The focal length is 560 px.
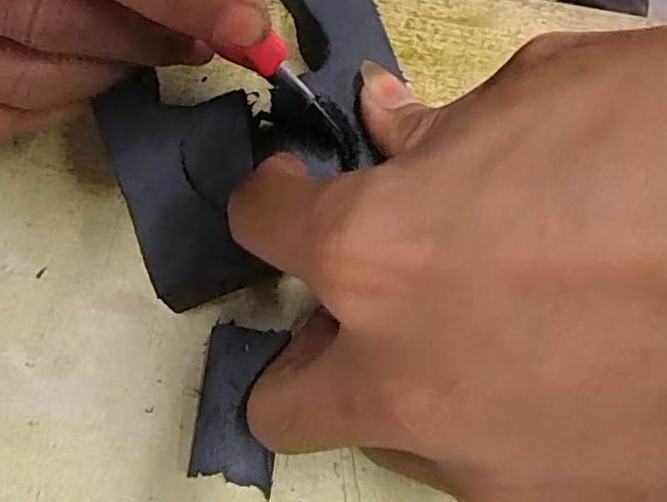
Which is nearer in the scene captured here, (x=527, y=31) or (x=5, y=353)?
(x=5, y=353)

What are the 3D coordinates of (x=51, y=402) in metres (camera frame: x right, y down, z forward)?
(-0.074, 0.040, 0.145)

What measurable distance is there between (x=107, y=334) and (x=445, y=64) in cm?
13.6

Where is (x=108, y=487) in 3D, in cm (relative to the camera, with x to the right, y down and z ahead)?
(-5.6, 5.9, 13.9)

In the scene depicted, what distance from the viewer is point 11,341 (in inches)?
5.89

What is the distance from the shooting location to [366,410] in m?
0.094

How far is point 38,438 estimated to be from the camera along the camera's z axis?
142mm

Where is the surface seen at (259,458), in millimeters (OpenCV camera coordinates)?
(-19, 52, 140)

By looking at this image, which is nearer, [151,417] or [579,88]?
[579,88]

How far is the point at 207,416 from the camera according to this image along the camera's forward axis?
142mm

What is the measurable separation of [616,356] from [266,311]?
0.101m

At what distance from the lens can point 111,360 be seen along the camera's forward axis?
0.150m

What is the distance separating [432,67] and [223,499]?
0.478ft

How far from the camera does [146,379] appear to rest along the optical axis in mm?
148

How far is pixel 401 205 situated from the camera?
0.080 m

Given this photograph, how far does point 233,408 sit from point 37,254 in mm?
73

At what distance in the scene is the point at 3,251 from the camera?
15.8 centimetres

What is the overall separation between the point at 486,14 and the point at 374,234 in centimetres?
14.9

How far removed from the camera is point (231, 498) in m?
0.140

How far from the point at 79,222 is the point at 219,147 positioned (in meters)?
0.049

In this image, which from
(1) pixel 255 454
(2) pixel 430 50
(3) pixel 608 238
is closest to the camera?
(3) pixel 608 238

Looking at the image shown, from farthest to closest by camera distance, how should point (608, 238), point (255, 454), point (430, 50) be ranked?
point (430, 50) > point (255, 454) > point (608, 238)

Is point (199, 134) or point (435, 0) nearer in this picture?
point (199, 134)
